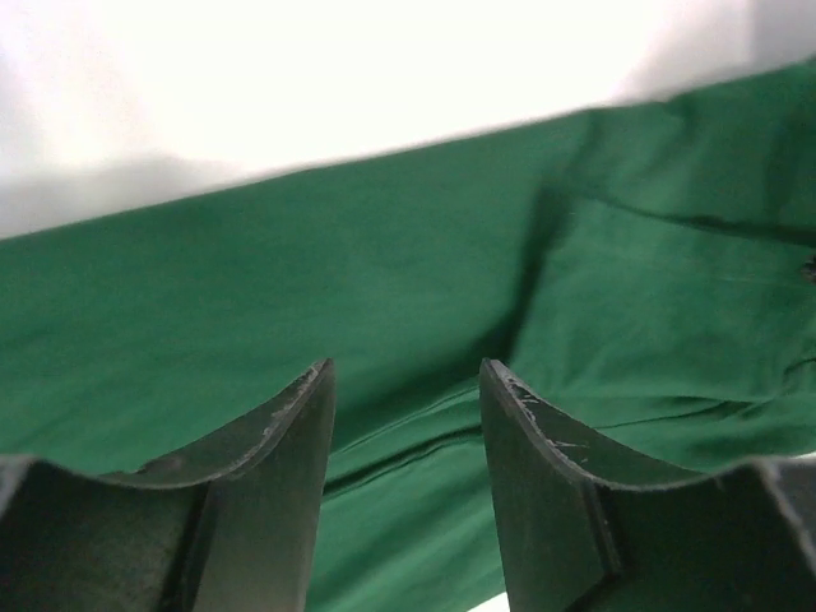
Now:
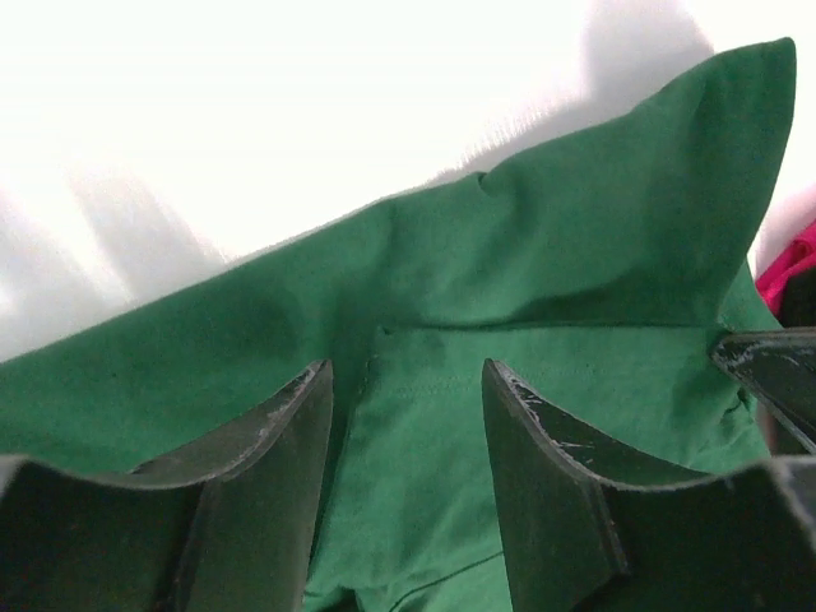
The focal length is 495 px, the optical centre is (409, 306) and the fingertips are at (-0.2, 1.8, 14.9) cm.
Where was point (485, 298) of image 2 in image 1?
[650, 190]
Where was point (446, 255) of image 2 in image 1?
[629, 153]
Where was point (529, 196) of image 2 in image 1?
[697, 119]
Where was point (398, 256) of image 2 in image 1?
[592, 150]
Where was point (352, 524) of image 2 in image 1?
[539, 340]
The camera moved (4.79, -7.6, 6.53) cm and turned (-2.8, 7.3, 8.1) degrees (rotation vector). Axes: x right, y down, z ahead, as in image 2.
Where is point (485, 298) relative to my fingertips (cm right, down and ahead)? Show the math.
Same point in image 1: (650, 190)
Lens distortion: small
Without the rotation = (650, 190) rotated by (2.8, -7.3, -8.1) degrees = (560, 143)
Parallax in y = 143 − 298 = -155 px
Pixels from centre = 143 − 306 = -163 px
Depth = (focal length × move down − pixels from centre × move ahead) / parallax = (495 × (-7.6) − (-163) × 6.53) / (-155) = (-3762 − (-1064.39)) / (-155) = -2697.61 / (-155) = 17.4 cm
Right of the camera = (x − centre x) × depth / focal length = (485 − 409) × 17.4 / 495 = 2.7 cm
Down from the camera = (y − centre y) × depth / focal length = (298 − 306) × 17.4 / 495 = -0.3 cm
Offset = (right, down, depth) − fingertips = (2.7, -0.3, 17.4) − (-0.2, 1.8, 14.9) = (2.9, -2.1, 2.5) cm
Between the fingers? no
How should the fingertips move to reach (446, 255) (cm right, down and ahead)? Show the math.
Same point in image 1: (629, 153)
Lens distortion: small
Without the rotation = (629, 153) rotated by (2.8, -7.3, -8.1) degrees = (536, 109)
Parallax in y = 109 − 255 = -146 px
Pixels from centre = 109 − 306 = -197 px
Depth = (focal length × move down − pixels from centre × move ahead) / parallax = (495 × (-7.6) − (-197) × 6.53) / (-146) = (-3762 − (-1286.41)) / (-146) = -2475.59 / (-146) = 17.0 cm
Right of the camera = (x − centre x) × depth / focal length = (446 − 409) × 17.0 / 495 = 1.3 cm
Down from the camera = (y − centre y) × depth / focal length = (255 − 306) × 17.0 / 495 = -1.8 cm
Offset = (right, down, depth) − fingertips = (1.3, -1.8, 17.0) − (-0.2, 1.8, 14.9) = (1.5, -3.6, 2.1) cm
Between the fingers? no
